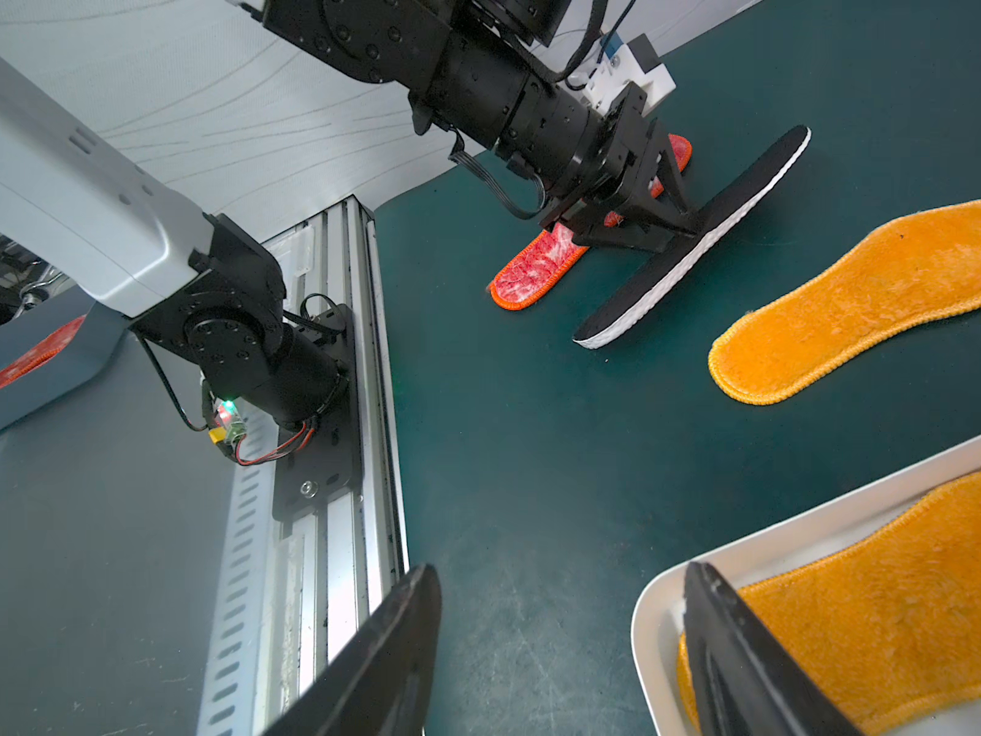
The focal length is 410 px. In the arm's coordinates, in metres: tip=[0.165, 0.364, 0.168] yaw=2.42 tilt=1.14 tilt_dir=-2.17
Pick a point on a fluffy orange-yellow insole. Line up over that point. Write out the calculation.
Fluffy orange-yellow insole: at (940, 262)
Going straight down, the gripper lands at: (634, 660)
Offset right in the picture: about 0.231 m
Offset up in the picture: about 0.206 m
Picture right, in the arm's axes = (cos(yaw), sin(yaw)) = (cos(2.42), sin(2.42)) = (-0.751, 0.661)
Picture up, in the arm's axes = (-sin(yaw), cos(yaw)) = (-0.661, -0.751)
Move = offset right * picture right + offset up * picture up = 0.231 * (-0.751, 0.661) + 0.206 * (-0.661, -0.751) = (-0.310, -0.002) m
Goal = tip + move = (0.165, 0.364) + (-0.310, -0.002) = (-0.145, 0.362) m
Distance to move = sqrt((-0.310)^2 + (-0.002)^2) = 0.310 m
Lined up already (within 0.02 m)? 0.310 >= 0.02, so no
